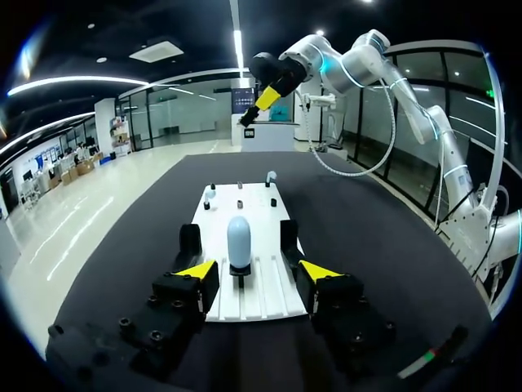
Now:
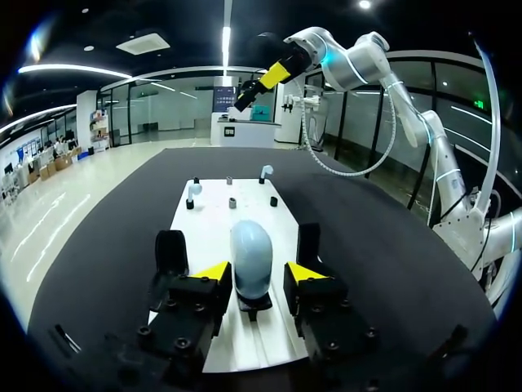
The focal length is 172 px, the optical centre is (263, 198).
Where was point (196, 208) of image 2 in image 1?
[211, 209]
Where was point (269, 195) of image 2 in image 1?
[271, 197]
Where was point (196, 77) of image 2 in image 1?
[213, 80]
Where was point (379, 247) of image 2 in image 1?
[363, 243]
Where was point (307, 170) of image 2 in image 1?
[314, 172]
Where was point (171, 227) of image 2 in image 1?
[192, 222]
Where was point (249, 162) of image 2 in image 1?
[261, 167]
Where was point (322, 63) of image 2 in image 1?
[320, 71]
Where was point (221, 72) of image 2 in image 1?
[237, 74]
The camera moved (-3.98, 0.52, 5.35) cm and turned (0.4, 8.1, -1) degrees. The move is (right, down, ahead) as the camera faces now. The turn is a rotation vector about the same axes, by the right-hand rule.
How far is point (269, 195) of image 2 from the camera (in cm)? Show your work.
Same point in image 1: (271, 197)
Lens distortion: small
With the camera's turn undone = (271, 197) rotated by (-0.4, -8.1, 1) degrees = (247, 198)
Shift in x = 247 − 269 = -22 px
Pixels from centre = 247 − 263 = -16 px
Depth = (focal length × move right − pixels from centre × move ahead) / shift = (172 × (-3.98) − (-16) × 5.35) / (-22) = (-684.56 − (-85.6)) / (-22) = -598.96 / (-22) = 27.2 cm
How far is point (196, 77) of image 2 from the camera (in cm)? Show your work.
Same point in image 1: (213, 80)
Lens distortion: too large to triangulate
Depth ≈ 353.5 cm
